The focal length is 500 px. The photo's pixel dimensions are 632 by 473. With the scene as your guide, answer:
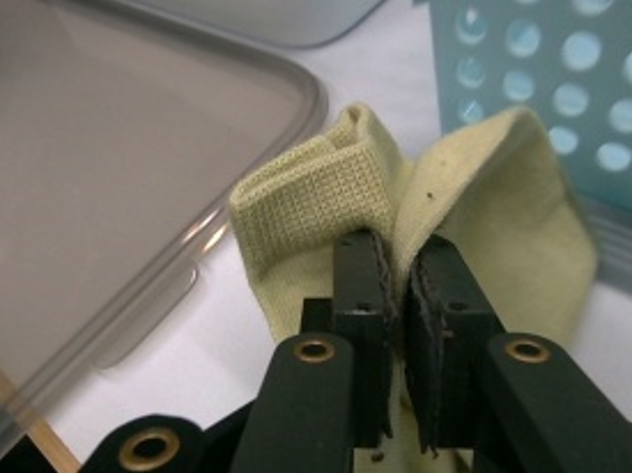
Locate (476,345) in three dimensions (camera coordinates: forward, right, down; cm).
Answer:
(7.3, 2.4, 1.6)

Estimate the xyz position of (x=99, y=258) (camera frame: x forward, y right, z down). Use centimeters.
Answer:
(18.7, -7.8, 0.8)

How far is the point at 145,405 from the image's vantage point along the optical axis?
14.8cm

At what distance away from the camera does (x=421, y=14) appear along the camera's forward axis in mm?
235

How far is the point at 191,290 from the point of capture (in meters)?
0.170

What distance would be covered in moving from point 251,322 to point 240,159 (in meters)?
0.073

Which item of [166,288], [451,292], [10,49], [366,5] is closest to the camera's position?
[451,292]

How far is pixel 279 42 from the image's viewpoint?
0.239 m

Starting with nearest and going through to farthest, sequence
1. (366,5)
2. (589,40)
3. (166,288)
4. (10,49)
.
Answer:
(589,40) → (166,288) → (366,5) → (10,49)

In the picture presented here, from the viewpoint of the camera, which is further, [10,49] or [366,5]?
[10,49]

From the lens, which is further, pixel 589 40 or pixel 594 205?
pixel 594 205

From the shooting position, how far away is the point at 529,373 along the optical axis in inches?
2.47

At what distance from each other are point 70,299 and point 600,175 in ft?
0.584

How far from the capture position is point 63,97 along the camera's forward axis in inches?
10.10

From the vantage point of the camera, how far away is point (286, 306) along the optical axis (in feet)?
0.343

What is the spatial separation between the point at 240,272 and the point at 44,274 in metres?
0.076

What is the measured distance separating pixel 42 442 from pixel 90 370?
0.074ft

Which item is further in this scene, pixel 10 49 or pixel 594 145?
pixel 10 49

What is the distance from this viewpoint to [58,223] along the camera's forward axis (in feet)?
0.666

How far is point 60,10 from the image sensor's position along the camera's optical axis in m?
0.315

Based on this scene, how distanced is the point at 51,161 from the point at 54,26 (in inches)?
4.95

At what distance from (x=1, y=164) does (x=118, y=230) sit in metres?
0.085

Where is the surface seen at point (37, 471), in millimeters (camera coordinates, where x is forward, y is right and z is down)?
(145, -78, 67)
